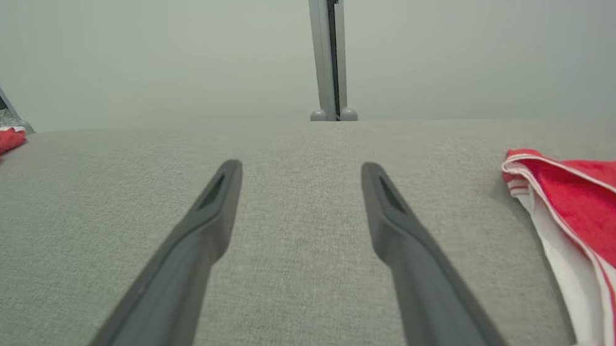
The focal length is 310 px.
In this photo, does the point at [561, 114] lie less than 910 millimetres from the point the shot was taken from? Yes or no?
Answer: Yes.
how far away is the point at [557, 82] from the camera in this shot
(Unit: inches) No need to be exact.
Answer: About 22 inches.
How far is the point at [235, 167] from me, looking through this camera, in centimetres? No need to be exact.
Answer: About 10 centimetres.
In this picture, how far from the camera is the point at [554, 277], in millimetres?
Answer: About 193 millimetres.
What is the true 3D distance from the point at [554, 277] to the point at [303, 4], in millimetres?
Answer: About 566 millimetres.
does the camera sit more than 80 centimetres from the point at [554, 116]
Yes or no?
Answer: No.
